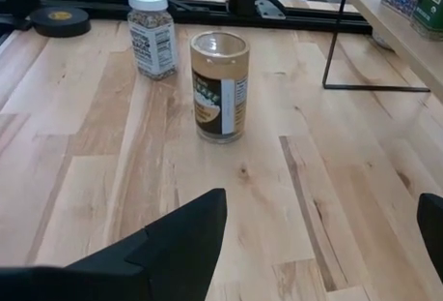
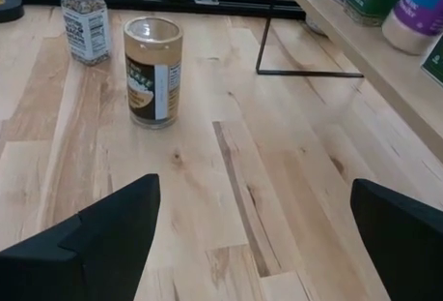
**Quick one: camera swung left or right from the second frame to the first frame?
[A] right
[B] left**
[B] left

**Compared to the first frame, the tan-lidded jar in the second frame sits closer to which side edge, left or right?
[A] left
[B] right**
[A] left

